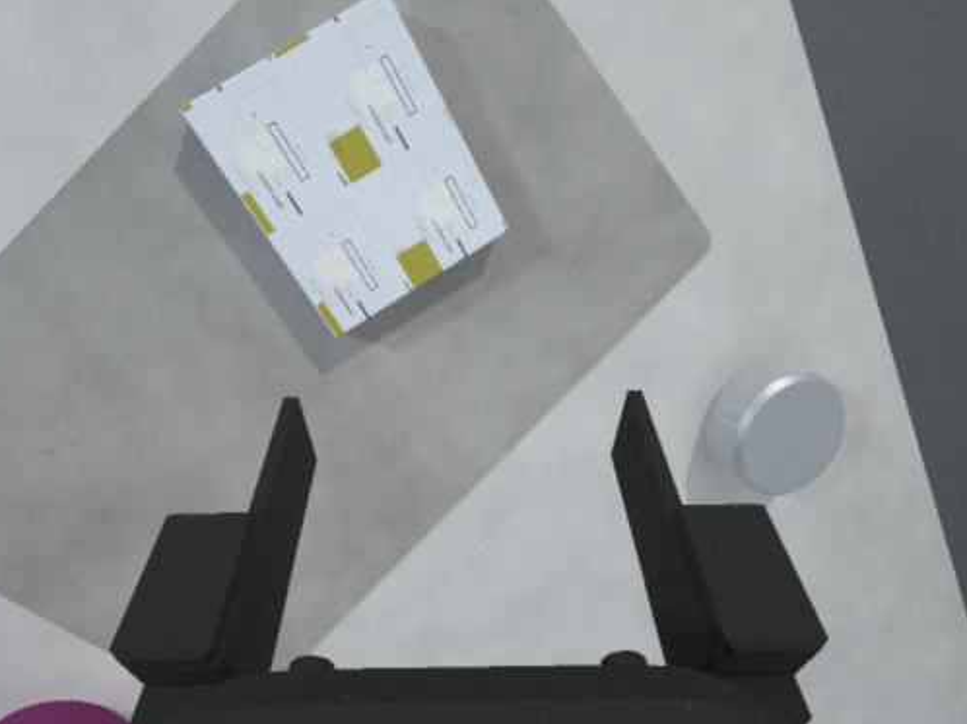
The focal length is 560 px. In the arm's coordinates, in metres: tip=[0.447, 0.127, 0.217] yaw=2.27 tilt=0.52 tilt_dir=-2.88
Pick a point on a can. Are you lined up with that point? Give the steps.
Can: pixel (775, 427)
Where the gripper would land: (376, 305)
Offset right in the picture ~ 0.243 m
Offset up in the picture ~ -0.090 m
Picture right, in the arm's axes = (cos(yaw), sin(yaw)) = (cos(2.27), sin(2.27)) = (-0.644, 0.765)
Picture up, in the arm's axes = (-sin(yaw), cos(yaw)) = (-0.765, -0.644)
Move = offset right * picture right + offset up * picture up = 0.243 * (-0.644, 0.765) + (-0.090) * (-0.765, -0.644) = (-0.088, 0.244) m
Target = tip + move = (0.447, 0.127) + (-0.088, 0.244) = (0.359, 0.371) m
Length of the move = sqrt((-0.088)**2 + 0.244**2) = 0.259 m
Lined up (within 0.02 m)? 0.259 >= 0.02, so no
